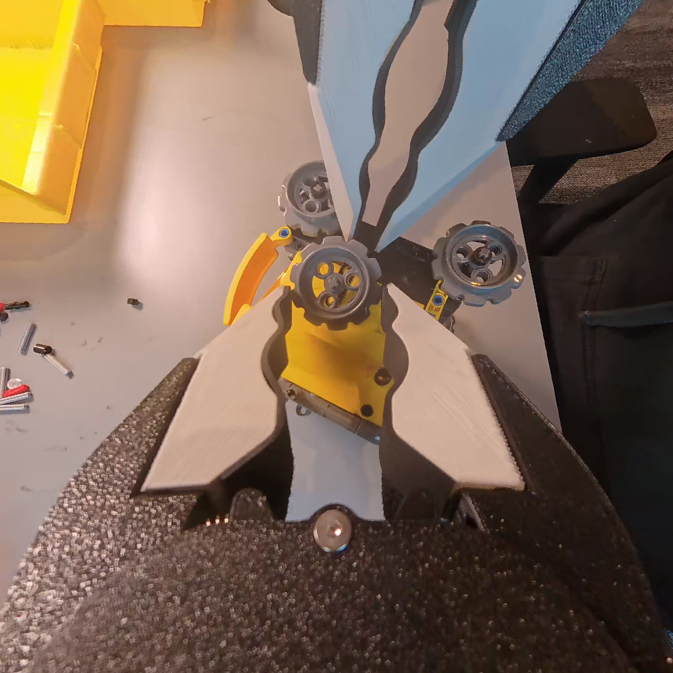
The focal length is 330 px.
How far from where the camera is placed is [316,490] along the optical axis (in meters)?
0.249

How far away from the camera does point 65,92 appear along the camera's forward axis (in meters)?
0.251

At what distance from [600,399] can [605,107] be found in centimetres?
38.0

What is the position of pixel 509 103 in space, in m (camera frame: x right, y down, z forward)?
(0.053, -0.071, 0.095)

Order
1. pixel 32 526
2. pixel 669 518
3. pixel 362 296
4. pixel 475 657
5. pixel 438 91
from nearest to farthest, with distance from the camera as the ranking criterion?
pixel 475 657 < pixel 362 296 < pixel 669 518 < pixel 32 526 < pixel 438 91

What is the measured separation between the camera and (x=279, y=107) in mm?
305

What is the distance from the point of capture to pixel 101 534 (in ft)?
0.188

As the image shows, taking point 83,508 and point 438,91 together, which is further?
point 438,91

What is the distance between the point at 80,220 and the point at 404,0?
12.43 inches

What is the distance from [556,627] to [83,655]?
59 millimetres

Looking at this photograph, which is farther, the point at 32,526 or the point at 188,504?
the point at 32,526

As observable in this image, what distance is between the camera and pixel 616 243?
24.4 centimetres

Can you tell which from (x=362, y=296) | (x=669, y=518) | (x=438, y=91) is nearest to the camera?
(x=362, y=296)

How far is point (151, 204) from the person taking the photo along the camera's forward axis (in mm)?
288

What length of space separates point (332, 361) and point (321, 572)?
107mm

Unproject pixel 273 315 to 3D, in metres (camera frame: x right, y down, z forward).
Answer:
(-0.021, -0.008, 0.113)

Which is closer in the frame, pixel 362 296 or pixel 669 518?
pixel 362 296

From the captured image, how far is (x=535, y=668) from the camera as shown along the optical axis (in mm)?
41

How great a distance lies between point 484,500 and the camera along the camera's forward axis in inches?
2.42

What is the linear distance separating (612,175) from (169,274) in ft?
4.725

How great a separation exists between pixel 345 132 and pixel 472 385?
0.091 metres

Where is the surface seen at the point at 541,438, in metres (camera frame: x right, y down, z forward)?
(0.045, 0.022, 0.072)

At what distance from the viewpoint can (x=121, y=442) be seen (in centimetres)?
7.2
